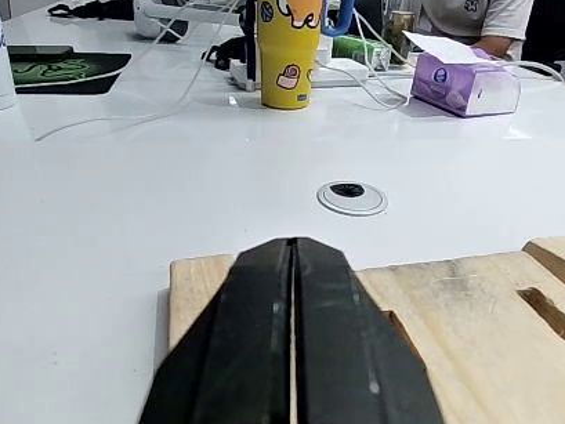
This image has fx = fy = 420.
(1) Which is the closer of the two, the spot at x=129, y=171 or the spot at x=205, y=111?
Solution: spot at x=129, y=171
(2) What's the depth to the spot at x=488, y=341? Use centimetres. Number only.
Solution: 18.6
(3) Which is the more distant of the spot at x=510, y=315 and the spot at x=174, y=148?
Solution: spot at x=174, y=148
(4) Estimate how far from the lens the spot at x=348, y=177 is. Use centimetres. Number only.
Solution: 38.7
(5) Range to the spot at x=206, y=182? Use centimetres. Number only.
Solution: 36.5
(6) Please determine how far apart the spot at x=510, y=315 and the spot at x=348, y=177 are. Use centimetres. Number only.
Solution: 20.9
